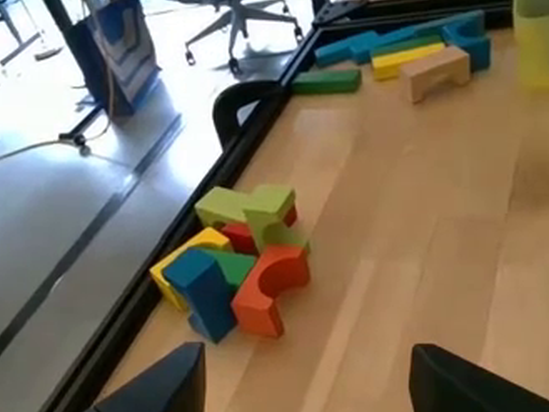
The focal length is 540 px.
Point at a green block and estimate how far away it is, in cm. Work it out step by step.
Pixel: (337, 80)
Edge pixels: (292, 83), (359, 80)
Span in pixels = √((359 − 292)² + (83 − 80)²) = 67 px
Real span ≈ 7.6 cm
Depth = focal length × real span / span in pixels = 540 × 7.6 / 67 = 61.3 cm
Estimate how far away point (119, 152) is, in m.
2.629
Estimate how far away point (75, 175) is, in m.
2.582
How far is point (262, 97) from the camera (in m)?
0.593
